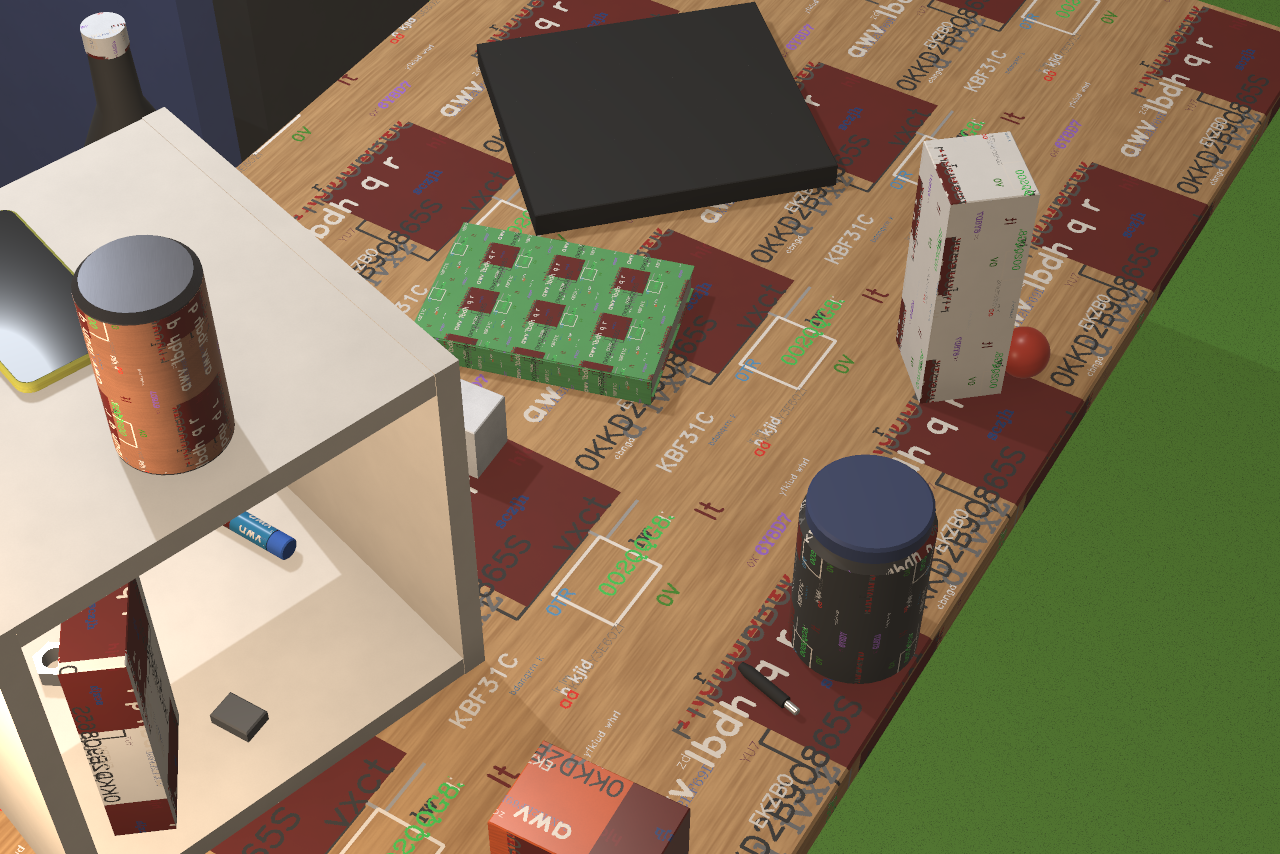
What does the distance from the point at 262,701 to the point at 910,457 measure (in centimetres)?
50.5

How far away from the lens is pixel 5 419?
3.654ft

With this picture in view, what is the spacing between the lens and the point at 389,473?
4.173 feet

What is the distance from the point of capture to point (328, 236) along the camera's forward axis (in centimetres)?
164.9

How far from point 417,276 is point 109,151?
38.4 cm

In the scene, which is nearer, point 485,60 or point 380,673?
point 380,673

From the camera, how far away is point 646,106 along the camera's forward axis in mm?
1730

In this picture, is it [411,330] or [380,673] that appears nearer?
[411,330]

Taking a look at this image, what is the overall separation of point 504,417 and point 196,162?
1.049 ft

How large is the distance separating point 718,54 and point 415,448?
0.691m

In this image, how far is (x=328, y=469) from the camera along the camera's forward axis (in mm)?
1356

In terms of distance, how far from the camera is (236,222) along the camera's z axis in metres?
1.225

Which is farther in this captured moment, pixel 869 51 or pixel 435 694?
pixel 869 51

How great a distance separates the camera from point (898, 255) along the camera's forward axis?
1.637m

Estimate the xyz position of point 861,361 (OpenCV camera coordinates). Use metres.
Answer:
(0.172, -0.051, 1.554)

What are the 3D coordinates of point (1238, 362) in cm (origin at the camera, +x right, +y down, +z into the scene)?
(84.6, -9.1, 283.3)

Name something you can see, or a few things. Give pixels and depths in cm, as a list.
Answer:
- box [652, 117]: 172.0 cm
- can [154, 353]: 101.4 cm

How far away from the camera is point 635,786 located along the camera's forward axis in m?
1.119
